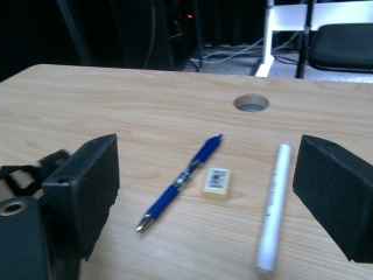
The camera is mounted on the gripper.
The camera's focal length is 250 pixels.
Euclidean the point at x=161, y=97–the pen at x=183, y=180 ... 196 mm
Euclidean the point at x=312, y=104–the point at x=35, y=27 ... 1379 mm
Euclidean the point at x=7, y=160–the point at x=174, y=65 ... 1523 mm
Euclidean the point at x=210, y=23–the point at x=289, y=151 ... 2038 mm
